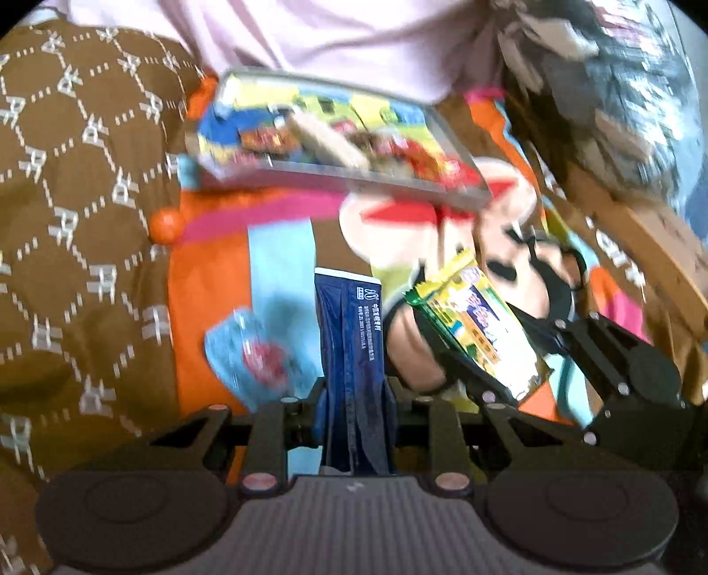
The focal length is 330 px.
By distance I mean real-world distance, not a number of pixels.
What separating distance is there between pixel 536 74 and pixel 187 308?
2.103 ft

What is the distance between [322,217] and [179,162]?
0.572 ft

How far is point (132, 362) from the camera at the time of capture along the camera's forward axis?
18.2 cm

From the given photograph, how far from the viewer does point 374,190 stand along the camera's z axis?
1.117ft

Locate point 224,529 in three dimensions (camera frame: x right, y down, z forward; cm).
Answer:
(-2.3, 3.9, 4.4)

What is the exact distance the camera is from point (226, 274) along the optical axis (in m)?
0.259

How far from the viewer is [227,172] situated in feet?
0.796

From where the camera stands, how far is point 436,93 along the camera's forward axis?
1.745ft

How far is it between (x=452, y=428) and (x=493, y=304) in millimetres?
139

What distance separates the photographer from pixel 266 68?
39.6 cm

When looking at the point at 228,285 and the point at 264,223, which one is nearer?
the point at 228,285

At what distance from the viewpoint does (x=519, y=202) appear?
1.340ft

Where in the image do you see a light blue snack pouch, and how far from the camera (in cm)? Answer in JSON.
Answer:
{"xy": [252, 354], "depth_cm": 23.0}

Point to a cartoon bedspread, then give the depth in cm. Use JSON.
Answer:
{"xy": [283, 266], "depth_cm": 28.1}

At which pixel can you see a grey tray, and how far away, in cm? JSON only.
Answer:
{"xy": [336, 177], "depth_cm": 31.5}

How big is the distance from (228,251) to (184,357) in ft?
0.344

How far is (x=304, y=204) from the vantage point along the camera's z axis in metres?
0.317

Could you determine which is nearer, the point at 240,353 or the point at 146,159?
the point at 240,353

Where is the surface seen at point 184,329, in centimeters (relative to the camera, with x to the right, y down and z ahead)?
(-13.0, 1.7, 22.3)

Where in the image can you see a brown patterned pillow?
(80, 212)

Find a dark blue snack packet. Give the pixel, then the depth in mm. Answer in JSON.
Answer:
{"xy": [352, 350], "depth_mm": 155}

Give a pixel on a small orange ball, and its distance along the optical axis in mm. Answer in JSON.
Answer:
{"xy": [167, 226], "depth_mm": 255}

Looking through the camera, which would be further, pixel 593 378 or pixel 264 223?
pixel 264 223
